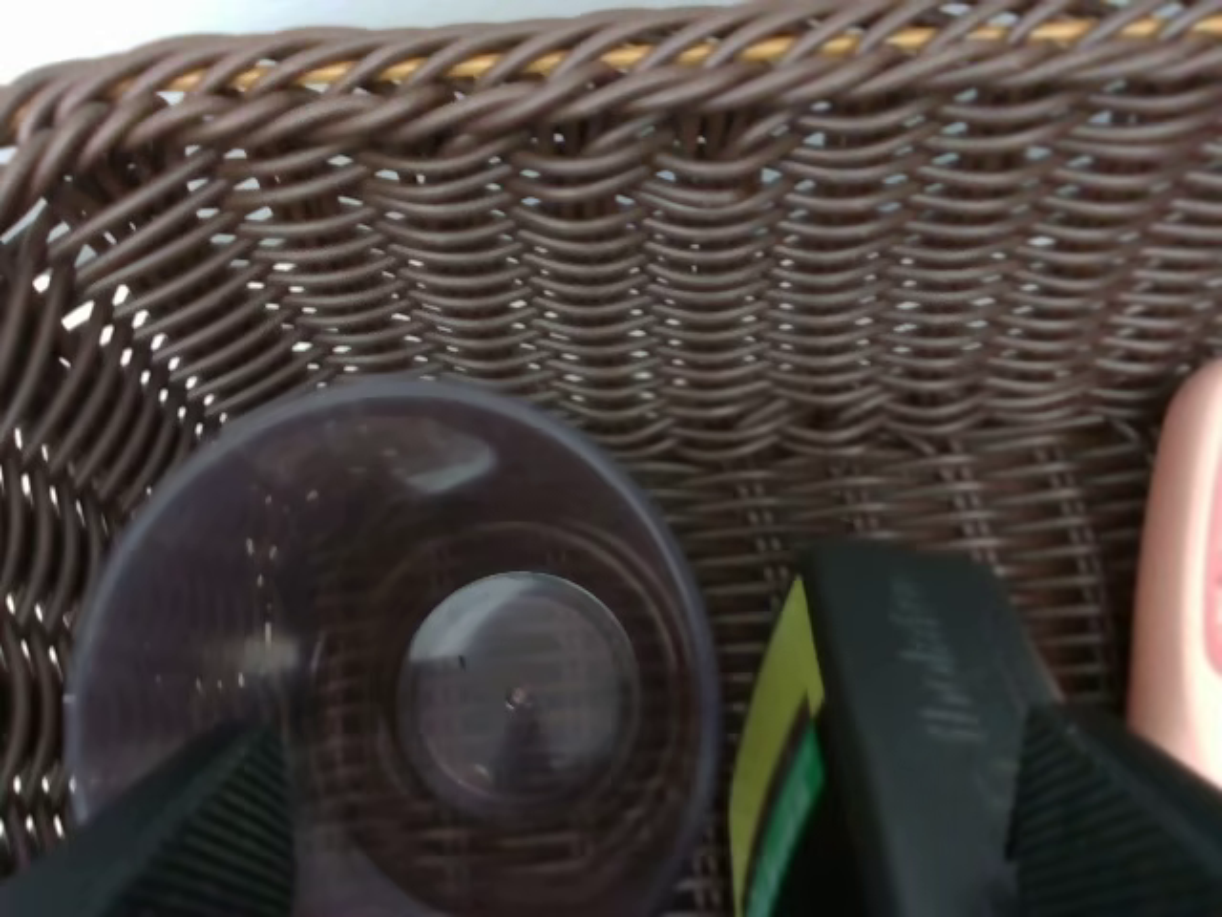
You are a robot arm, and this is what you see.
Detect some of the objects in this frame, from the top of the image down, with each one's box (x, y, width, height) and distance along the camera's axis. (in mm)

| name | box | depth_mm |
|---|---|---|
| brown wicker basket | [0, 0, 1222, 869] | 201 |
| pink plastic container | [1128, 363, 94, 422] | 197 |

